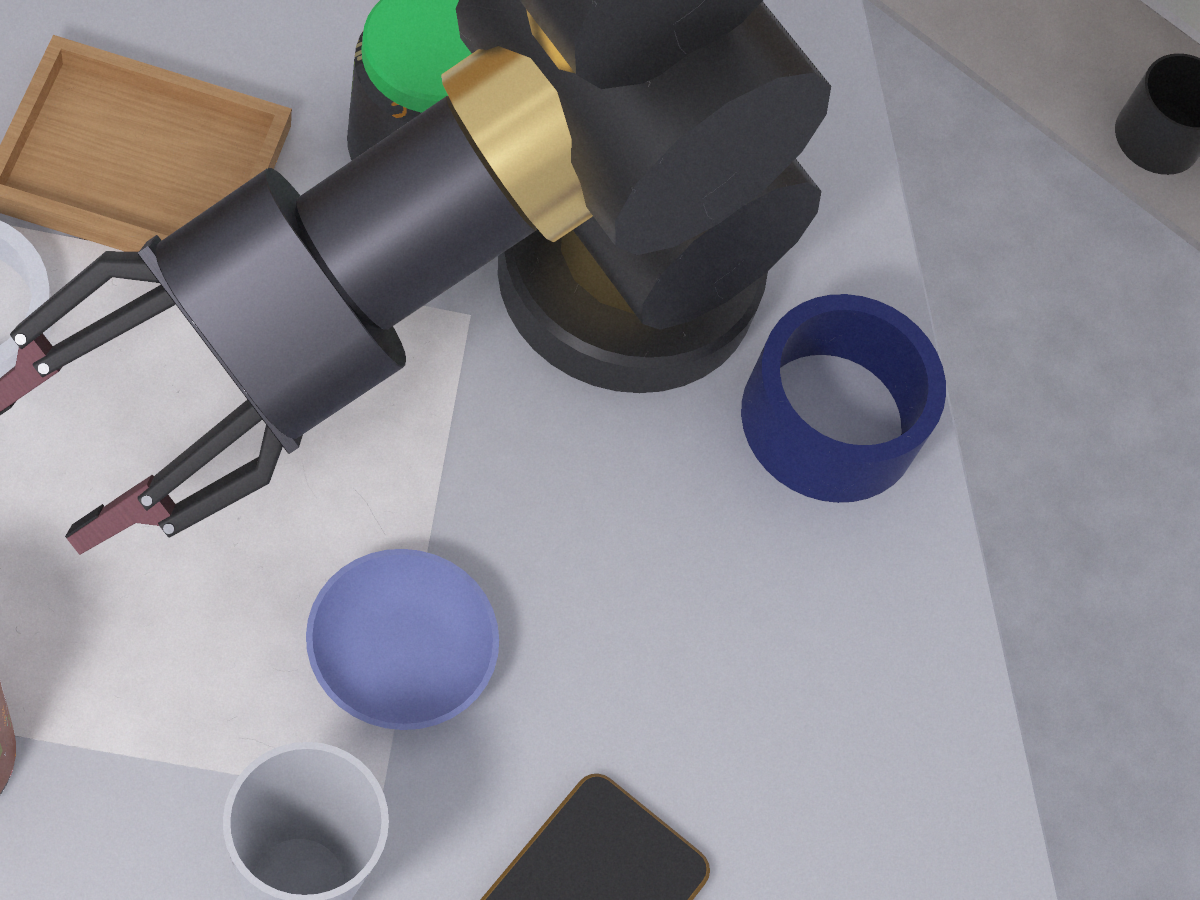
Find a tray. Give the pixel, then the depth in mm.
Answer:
[129, 146], 1108 mm

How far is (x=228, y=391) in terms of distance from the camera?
1.059 metres

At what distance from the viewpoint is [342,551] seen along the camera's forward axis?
3.385ft

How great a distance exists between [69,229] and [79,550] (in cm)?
24.0

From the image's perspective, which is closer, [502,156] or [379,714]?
[502,156]

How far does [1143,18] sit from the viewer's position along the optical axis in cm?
223.7

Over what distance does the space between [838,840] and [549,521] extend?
0.208m

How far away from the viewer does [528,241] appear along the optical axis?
3.558 ft

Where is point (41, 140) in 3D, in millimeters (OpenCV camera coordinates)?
(-287, -159, 1101)

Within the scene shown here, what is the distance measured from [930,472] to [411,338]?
0.902 ft

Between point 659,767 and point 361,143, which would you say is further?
point 361,143

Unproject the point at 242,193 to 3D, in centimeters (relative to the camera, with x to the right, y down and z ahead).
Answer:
(-14.3, -10.2, 85.5)

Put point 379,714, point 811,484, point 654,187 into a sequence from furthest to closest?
point 811,484 > point 379,714 > point 654,187

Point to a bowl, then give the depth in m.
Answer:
(402, 639), 1.013 m

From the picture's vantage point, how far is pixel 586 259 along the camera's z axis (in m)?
1.057

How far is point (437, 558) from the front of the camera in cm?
101.4

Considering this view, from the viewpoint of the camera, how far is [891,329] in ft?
3.559

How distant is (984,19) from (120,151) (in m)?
1.304

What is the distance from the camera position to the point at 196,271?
849mm
